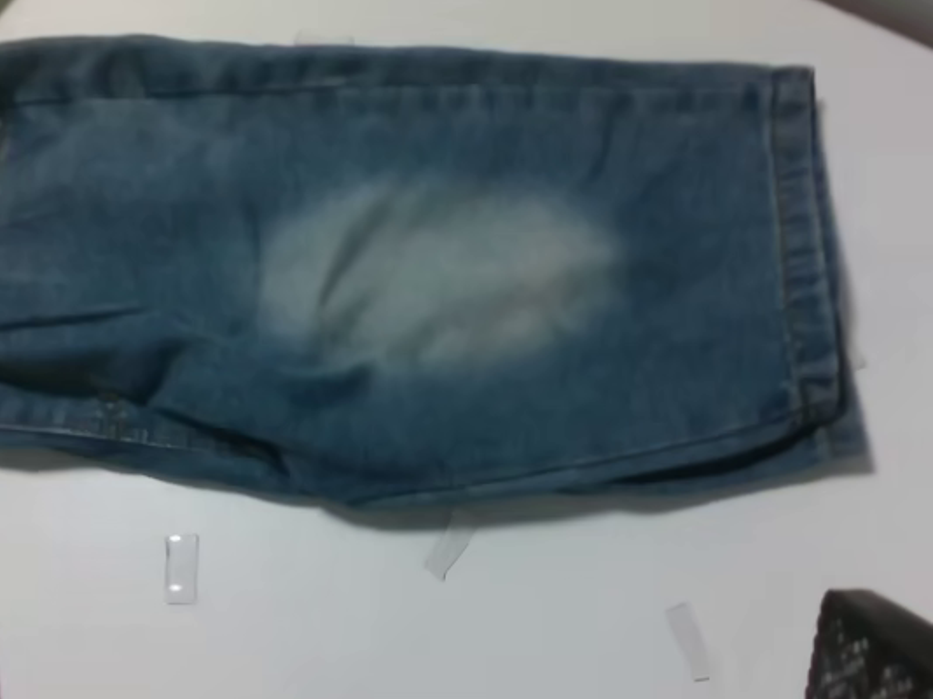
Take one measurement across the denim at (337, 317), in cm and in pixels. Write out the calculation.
True size ≈ 21.4 cm
Edges: (330, 499), (348, 47)
Size in the image = √((348 − 330)² + (499 − 47)²) = 452 px
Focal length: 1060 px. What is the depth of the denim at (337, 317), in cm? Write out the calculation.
Distance = focal length × true size ÷ size in the image = 1060 × 21.4 ÷ 452 = 50.2 cm
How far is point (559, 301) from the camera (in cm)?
46.0
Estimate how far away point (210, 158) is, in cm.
49.1
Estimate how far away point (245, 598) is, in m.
0.46
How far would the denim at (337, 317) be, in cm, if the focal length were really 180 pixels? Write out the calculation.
Distance = focal length × true size ÷ size in the image = 180 × 21.4 ÷ 452 = 8.5 cm
